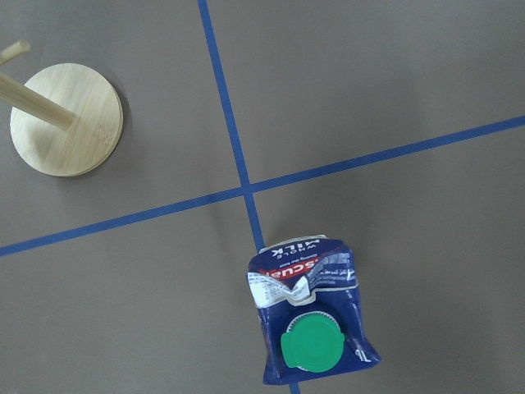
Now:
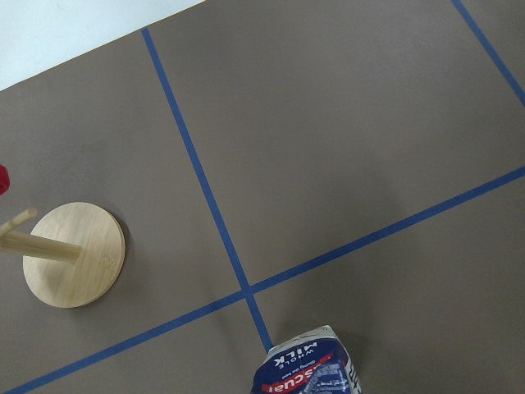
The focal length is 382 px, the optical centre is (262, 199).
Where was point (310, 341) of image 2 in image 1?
[311, 239]
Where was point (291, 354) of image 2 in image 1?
[291, 247]
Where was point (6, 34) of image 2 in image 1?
out of view
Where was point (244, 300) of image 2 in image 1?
[242, 197]
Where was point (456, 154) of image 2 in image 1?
[496, 80]
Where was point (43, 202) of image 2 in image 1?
[36, 59]
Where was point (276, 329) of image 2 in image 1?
[270, 231]
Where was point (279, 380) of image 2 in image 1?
[276, 268]
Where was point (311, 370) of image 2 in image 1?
[312, 262]
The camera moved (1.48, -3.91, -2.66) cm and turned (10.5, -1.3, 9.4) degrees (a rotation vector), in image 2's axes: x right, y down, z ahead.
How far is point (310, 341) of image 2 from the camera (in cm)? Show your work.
Match in image 1: (311, 239)
Lens distortion: small
Corrected for the turn = (311, 239) rotated by (-10.5, 1.3, -9.4) degrees = (334, 302)
Shift in y = 302 − 341 = -39 px
Pixels from centre = 302 − 199 = 103 px
Depth = (focal length × move down − pixels from centre × move ahead) / shift = (382 × (-3.91) − 103 × (-2.66)) / (-39) = (-1493.62 − (-273.98)) / (-39) = -1219.64 / (-39) = 31.3 cm
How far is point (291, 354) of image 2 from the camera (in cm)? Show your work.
Match in image 1: (291, 247)
Lens distortion: small
Corrected for the turn = (291, 247) rotated by (-10.5, 1.3, -9.4) degrees = (315, 314)
Shift in y = 314 − 354 = -40 px
Pixels from centre = 314 − 199 = 115 px
Depth = (focal length × move down − pixels from centre × move ahead) / shift = (382 × (-3.91) − 115 × (-2.66)) / (-40) = (-1493.62 − (-305.9)) / (-40) = -1187.72 / (-40) = 29.7 cm
